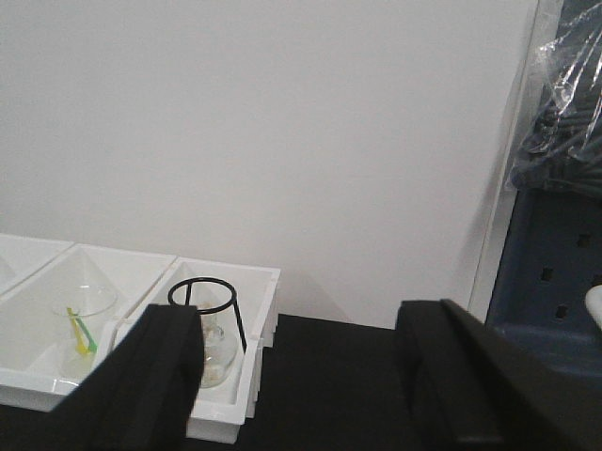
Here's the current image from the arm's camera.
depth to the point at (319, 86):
64.9 cm
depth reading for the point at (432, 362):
8.9 cm
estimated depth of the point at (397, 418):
57.6 cm
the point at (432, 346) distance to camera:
9.4 cm
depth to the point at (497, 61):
61.0 cm
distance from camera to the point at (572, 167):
55.3 cm
